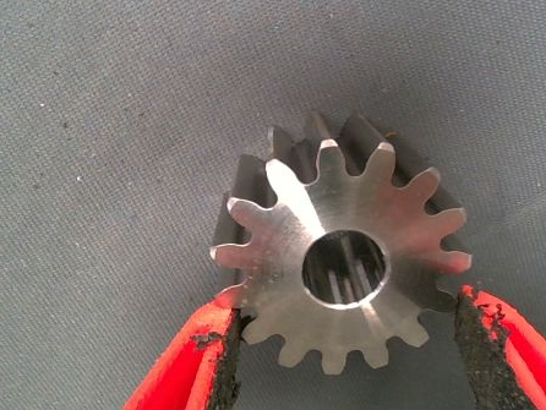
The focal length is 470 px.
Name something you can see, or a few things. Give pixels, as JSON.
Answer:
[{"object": "larger gear", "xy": [337, 247]}]

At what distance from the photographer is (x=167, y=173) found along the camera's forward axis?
0.116 metres

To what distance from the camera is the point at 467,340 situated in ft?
0.277

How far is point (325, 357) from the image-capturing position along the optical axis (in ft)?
0.308

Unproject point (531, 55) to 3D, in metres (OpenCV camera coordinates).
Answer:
(0.063, -0.036, 0.107)

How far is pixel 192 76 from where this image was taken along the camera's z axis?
10.7 cm

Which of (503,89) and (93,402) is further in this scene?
(93,402)

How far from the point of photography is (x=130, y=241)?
4.78 inches

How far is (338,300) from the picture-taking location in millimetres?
90

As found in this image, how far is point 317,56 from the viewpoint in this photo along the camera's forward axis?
106 mm

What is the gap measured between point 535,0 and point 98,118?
105 mm

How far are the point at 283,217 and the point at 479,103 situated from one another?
2.49 inches

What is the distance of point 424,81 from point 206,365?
0.079m

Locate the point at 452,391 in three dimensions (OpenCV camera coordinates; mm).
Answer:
(53, 55, 138)

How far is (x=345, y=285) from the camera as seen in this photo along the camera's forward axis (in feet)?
0.296

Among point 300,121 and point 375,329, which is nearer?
point 375,329

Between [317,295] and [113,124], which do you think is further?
[113,124]
